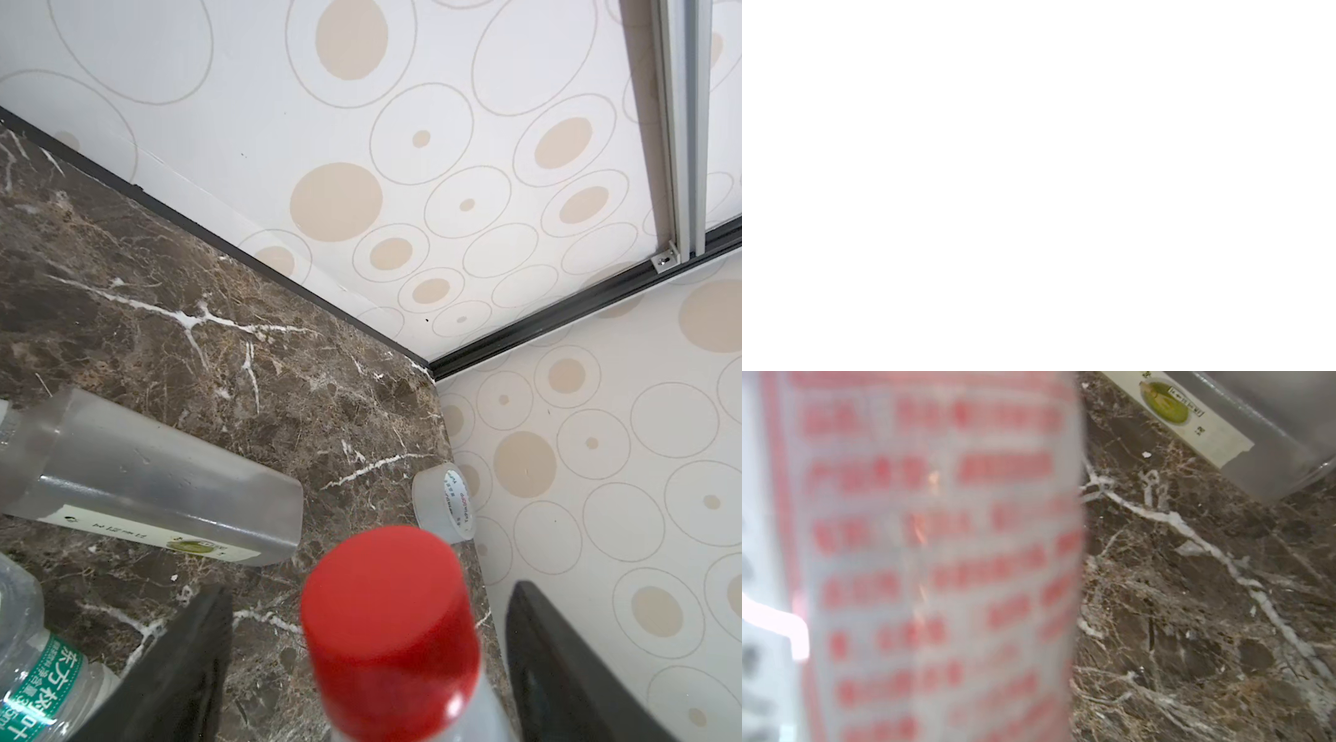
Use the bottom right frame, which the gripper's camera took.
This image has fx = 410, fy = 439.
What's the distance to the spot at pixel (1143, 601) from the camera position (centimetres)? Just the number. 25.0
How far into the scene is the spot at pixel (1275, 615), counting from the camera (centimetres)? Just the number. 25.2
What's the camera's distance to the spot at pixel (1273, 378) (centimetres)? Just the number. 21.2
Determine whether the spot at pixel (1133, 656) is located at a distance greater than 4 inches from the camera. Yes.
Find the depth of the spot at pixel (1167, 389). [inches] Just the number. 8.8
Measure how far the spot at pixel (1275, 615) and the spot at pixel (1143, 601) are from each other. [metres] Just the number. 0.062
